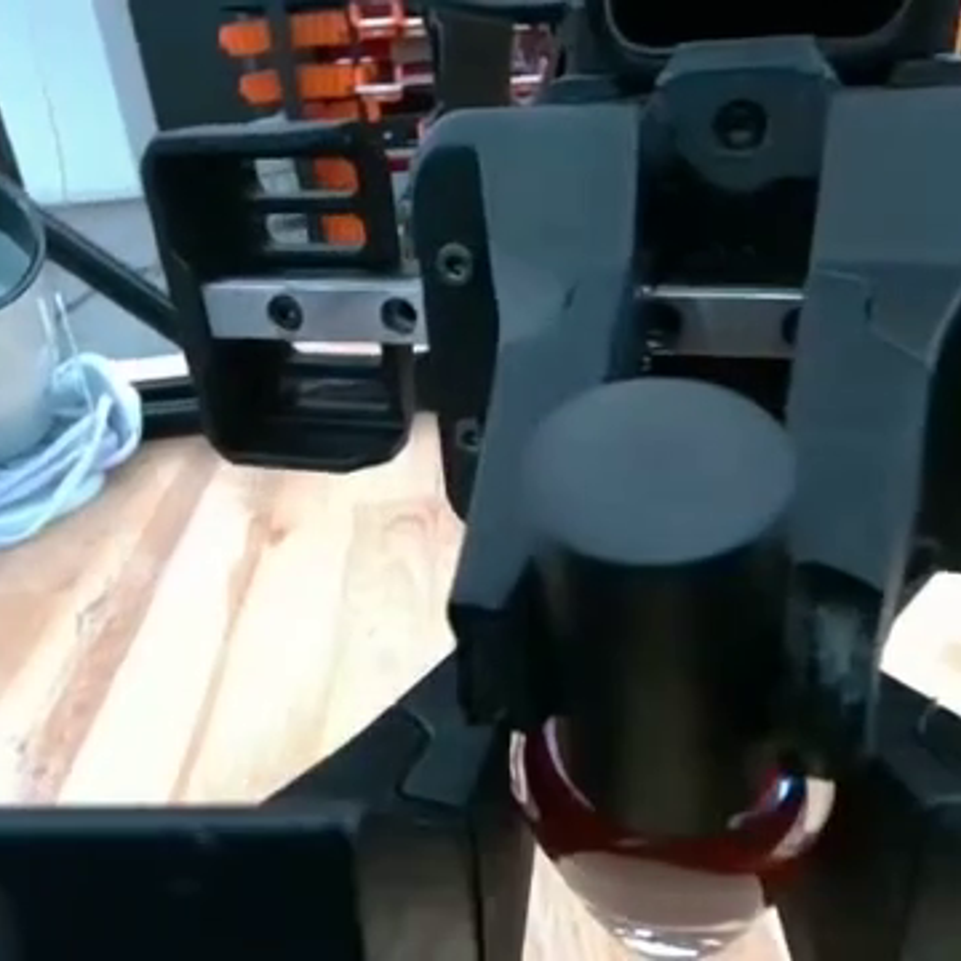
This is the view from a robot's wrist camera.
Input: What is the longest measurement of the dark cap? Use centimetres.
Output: 3.7
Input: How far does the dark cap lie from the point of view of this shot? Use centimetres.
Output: 5.5
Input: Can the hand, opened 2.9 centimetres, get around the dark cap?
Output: yes
